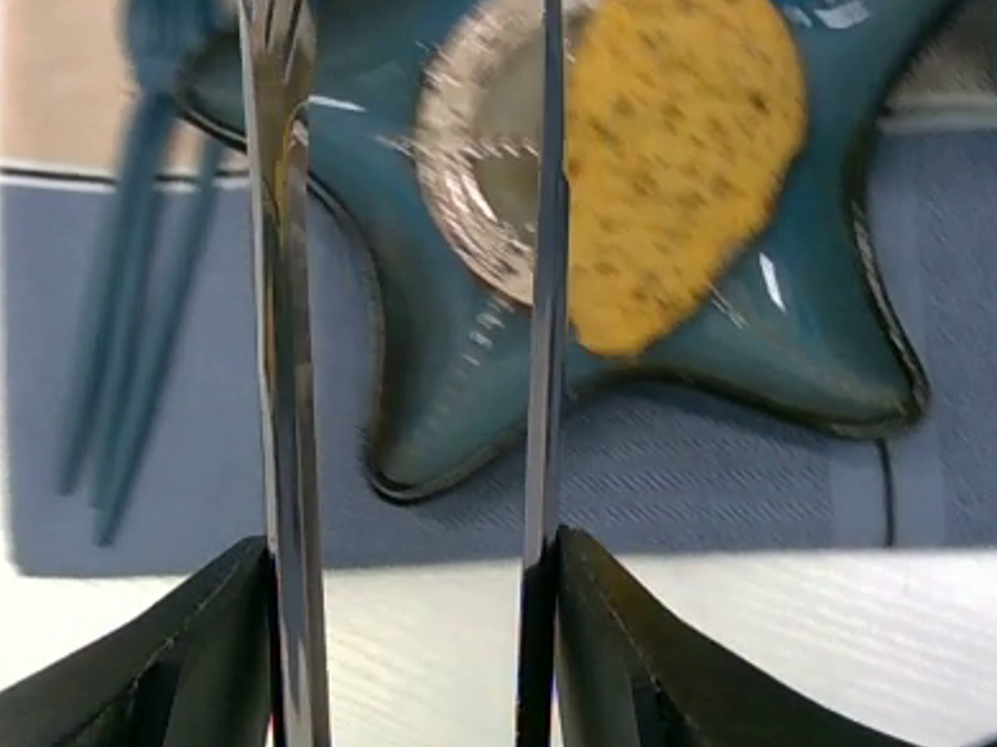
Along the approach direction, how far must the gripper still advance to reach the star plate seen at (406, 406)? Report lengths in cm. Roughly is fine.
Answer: 10
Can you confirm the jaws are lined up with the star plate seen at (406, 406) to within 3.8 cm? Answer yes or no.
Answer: No.
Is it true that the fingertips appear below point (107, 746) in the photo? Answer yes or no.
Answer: No.
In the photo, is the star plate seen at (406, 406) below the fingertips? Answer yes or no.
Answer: No.
